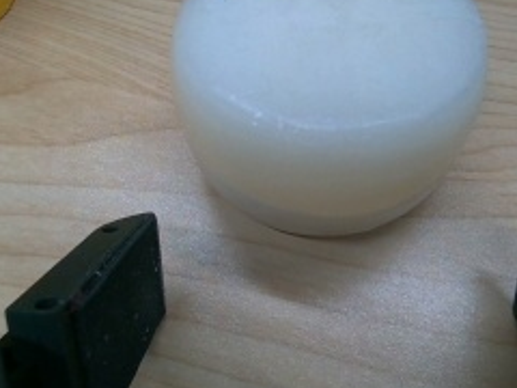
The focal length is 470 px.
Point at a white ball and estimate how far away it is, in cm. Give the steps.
Position in the image: (328, 57)
Opposite edges: (177, 101), (479, 101)
Apparent span = 479 - 177 = 302 px
Physical span: about 5.8 cm
Depth = focal length * physical span / apparent span = 470 * 5.8 / 302 = 9.0 cm
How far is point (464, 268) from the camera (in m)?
0.107
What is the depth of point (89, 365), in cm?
6.3
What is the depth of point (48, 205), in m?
0.114
